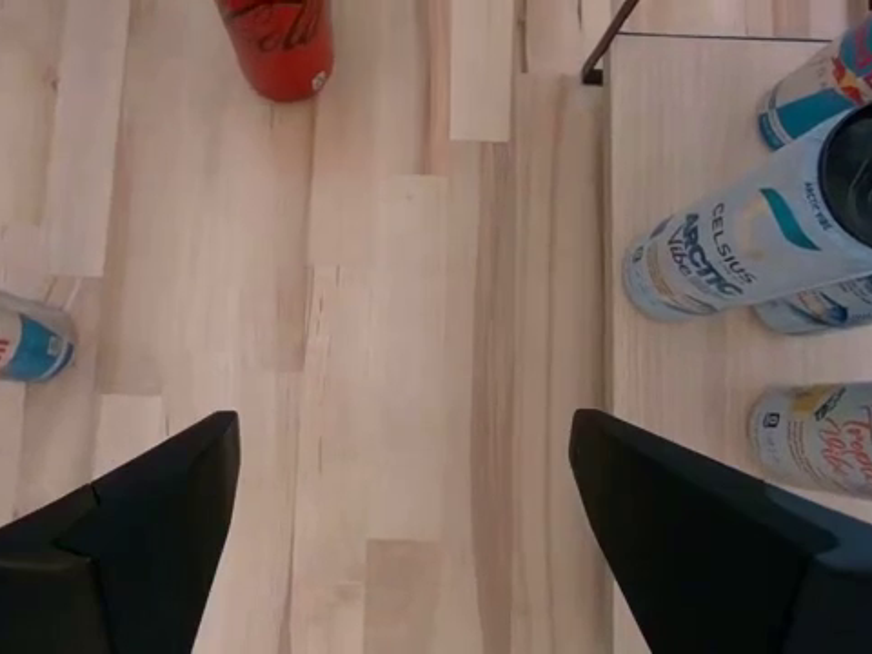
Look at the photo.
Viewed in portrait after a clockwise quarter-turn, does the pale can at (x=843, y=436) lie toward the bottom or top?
Bottom
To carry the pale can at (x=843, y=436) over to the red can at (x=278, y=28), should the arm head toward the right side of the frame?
No
